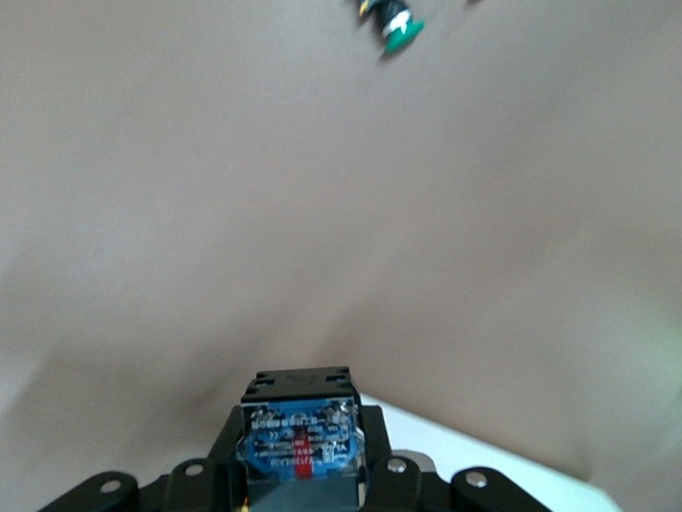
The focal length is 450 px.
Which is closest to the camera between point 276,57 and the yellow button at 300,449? The yellow button at 300,449 is in front.
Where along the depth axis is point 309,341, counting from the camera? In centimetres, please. 48.3 centimetres.
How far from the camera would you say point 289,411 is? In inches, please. Its depth is about 5.2 inches.
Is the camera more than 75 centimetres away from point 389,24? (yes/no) no
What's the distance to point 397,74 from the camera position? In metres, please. Around 0.419 metres.
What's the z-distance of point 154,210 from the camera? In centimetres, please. I'd say 43.3 centimetres.
